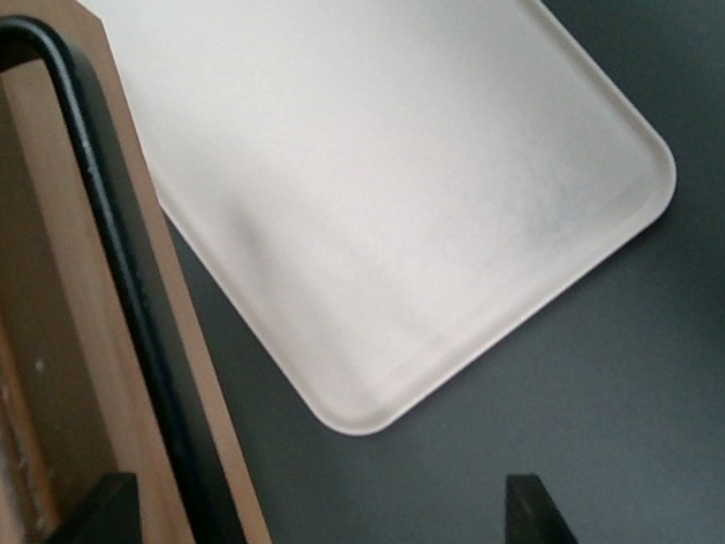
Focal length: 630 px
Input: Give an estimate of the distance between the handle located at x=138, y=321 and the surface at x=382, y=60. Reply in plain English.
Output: Straight line: 0.300 meters.
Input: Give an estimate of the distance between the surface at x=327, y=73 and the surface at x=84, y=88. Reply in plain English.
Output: Straight line: 0.265 meters.
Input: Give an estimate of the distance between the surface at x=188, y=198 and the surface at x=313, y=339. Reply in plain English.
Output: Straight line: 0.129 meters.
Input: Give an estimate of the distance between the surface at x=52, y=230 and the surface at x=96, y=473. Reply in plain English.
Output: Straight line: 0.070 meters.
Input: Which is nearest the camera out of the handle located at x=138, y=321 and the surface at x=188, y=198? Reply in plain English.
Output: The handle located at x=138, y=321, by the look of it.
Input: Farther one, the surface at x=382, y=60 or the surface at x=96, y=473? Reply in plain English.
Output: The surface at x=382, y=60, I'd say.
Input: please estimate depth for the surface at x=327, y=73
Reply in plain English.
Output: Around 0.412 meters.
